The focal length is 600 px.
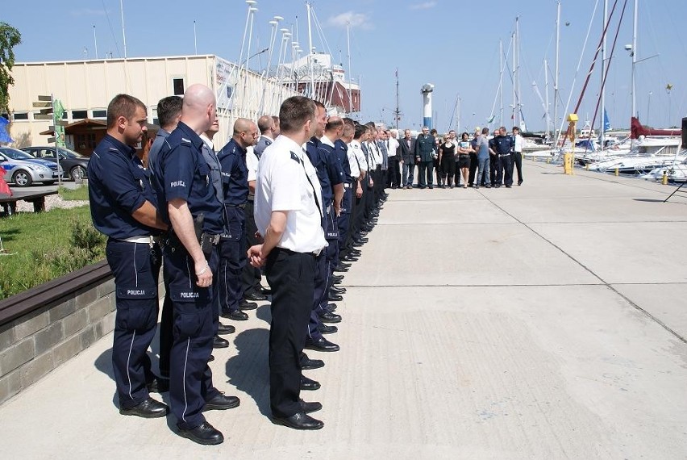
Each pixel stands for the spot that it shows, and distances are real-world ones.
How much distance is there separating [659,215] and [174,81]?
109ft

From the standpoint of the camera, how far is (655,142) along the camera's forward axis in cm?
3556

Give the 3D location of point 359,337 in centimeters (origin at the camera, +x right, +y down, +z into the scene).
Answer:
(14, 96, 538)

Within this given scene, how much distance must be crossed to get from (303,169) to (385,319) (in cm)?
262

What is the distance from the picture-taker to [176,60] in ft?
127

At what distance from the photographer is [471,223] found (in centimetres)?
1179

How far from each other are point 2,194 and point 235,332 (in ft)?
22.8

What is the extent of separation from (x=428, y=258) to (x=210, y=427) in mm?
5546

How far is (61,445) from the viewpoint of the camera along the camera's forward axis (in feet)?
11.7

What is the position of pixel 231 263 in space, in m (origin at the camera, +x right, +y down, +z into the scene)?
(-1.13, 0.34, 6.09)

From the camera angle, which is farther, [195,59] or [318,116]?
[195,59]

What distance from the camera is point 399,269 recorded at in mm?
8094

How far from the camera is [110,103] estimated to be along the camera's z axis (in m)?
3.95

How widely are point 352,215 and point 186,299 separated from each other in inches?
236

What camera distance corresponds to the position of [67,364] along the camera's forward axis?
4.75 meters

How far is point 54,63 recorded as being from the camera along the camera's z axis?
40062 mm

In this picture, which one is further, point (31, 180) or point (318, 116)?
point (31, 180)

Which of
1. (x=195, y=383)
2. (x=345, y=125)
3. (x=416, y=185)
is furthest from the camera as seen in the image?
(x=416, y=185)

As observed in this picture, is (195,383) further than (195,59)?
No

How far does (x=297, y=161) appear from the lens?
3.65m

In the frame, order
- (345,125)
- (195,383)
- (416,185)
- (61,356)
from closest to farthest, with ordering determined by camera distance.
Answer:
(195,383), (61,356), (345,125), (416,185)

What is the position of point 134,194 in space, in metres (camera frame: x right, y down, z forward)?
(-1.29, -0.22, 3.71)

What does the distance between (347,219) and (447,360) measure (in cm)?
324
